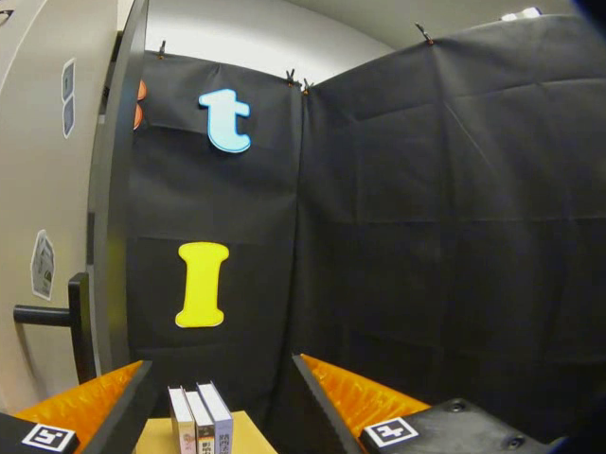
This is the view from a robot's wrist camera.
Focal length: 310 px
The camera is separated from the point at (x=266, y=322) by 106.1 cm.
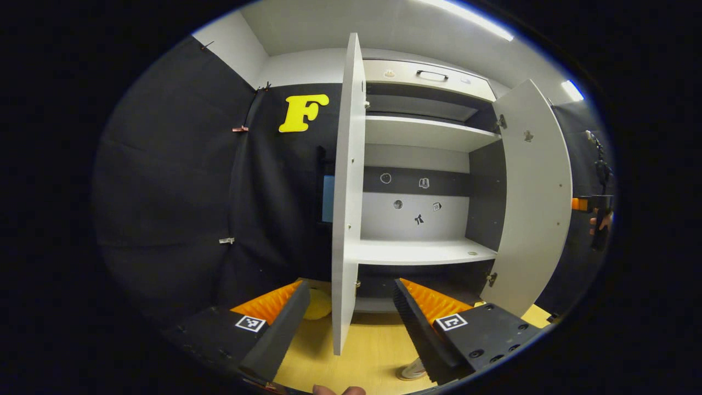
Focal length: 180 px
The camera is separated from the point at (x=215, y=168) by 69.3 cm.
